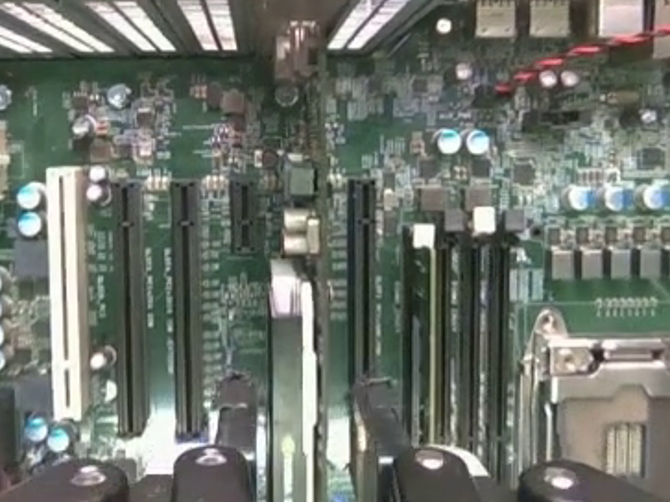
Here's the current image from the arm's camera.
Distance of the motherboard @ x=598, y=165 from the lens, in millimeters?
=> 264 millimeters
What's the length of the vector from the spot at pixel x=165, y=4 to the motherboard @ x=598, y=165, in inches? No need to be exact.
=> 7 inches
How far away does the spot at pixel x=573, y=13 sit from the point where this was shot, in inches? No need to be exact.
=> 10 inches
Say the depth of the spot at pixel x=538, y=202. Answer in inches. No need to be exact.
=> 10 inches
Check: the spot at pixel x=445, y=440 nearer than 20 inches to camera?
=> yes
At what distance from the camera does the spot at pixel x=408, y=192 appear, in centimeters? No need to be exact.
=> 26 centimeters
